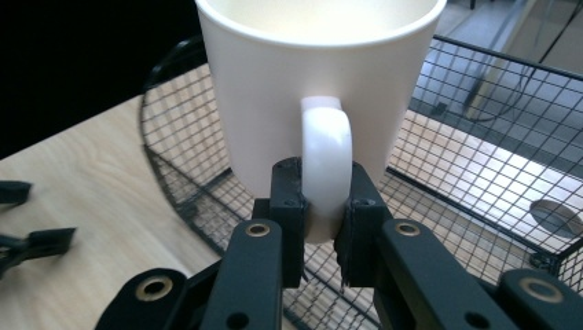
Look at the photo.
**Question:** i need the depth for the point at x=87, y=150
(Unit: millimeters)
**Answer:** Close to 384 mm.

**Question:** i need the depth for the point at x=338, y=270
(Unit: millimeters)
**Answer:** Close to 273 mm.

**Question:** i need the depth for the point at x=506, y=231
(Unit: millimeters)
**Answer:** Close to 302 mm.

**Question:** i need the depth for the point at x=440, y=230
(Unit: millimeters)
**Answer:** Close to 304 mm.

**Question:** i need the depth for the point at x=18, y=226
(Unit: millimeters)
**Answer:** Close to 306 mm.

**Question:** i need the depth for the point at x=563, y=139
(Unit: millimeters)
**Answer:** Close to 1178 mm.

